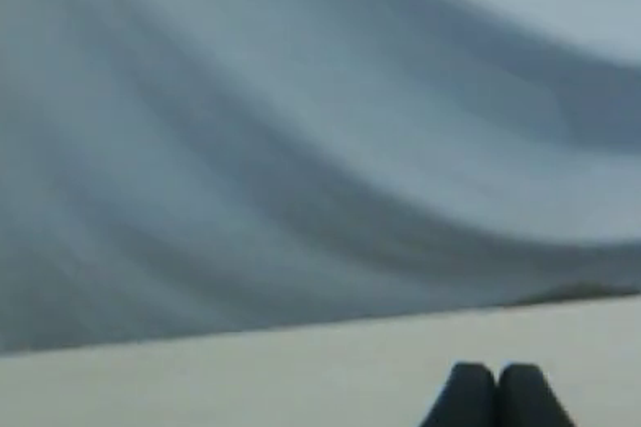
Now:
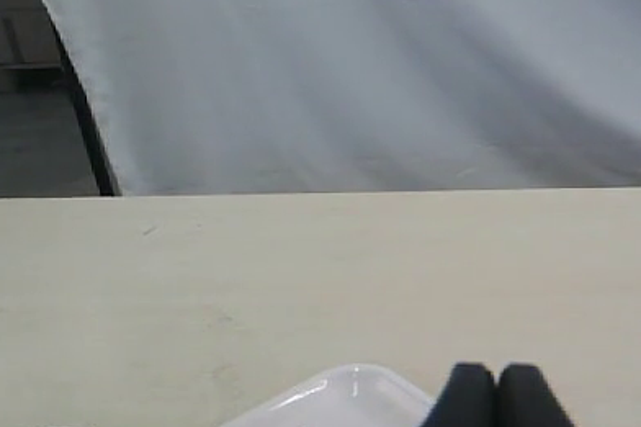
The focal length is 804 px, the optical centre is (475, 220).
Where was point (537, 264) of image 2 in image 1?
[328, 425]
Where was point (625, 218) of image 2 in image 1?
[415, 353]
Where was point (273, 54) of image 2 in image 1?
[24, 149]
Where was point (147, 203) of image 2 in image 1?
out of view
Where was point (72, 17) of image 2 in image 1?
out of view
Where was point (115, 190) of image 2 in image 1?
out of view
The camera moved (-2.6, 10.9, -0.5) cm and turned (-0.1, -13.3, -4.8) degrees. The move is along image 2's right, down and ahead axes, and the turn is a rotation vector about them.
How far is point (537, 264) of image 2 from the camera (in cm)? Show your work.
Same point in image 1: (328, 425)
Lens distortion: small
Without the rotation = (328, 425) rotated by (0.1, 13.3, 4.8) degrees = (500, 415)
Parallax in y = 415 - 264 = 151 px
Pixels from centre = 415 - 220 = 195 px
Depth = (focal length * move down - pixels from centre * move ahead) / parallax = (804 * 10.9 - 195 * (-0.5)) / 151 = (8763.6 - (-97.5)) / 151 = 8861.1 / 151 = 58.7 cm
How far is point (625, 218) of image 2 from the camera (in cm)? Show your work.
Same point in image 1: (415, 353)
Lens distortion: small
Without the rotation = (415, 353) rotated by (0.1, 13.3, 4.8) degrees = (592, 355)
Parallax in y = 355 - 218 = 137 px
Pixels from centre = 355 - 220 = 135 px
Depth = (focal length * move down - pixels from centre * move ahead) / parallax = (804 * 10.9 - 135 * (-0.5)) / 137 = (8763.6 - (-67.5)) / 137 = 8831.1 / 137 = 64.5 cm
